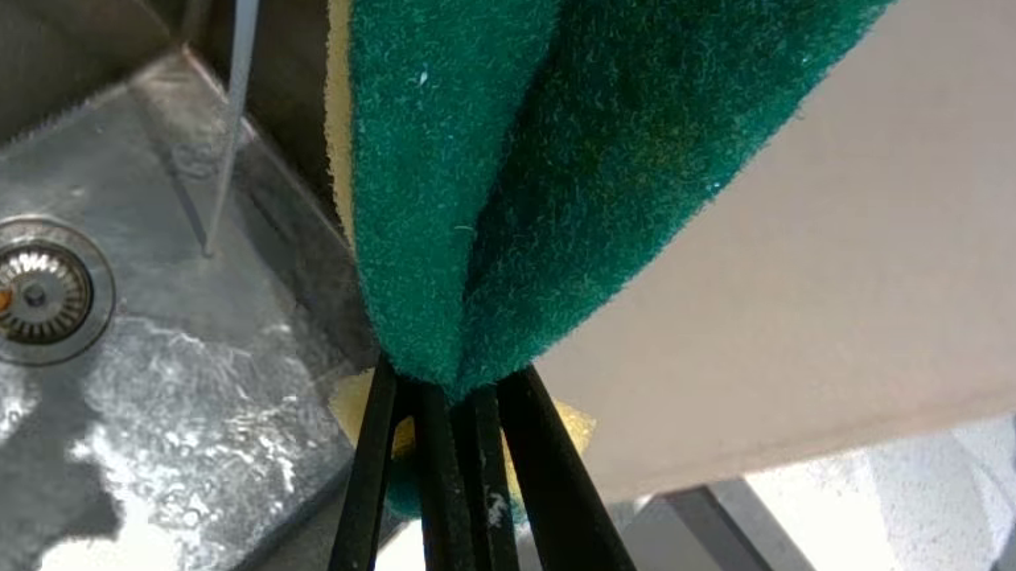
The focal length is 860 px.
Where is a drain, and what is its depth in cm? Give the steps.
Pixel: (31, 280)
Edges: (33, 218), (33, 364)
Size in the image = 364 - 218 = 146 px
Physical size ≈ 11.4 cm
Distance = focal length × physical size / size in the image = 860 × 11.4 / 146 = 67.2 cm
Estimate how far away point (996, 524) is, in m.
0.641
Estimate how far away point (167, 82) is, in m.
0.719
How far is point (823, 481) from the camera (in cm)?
60.2
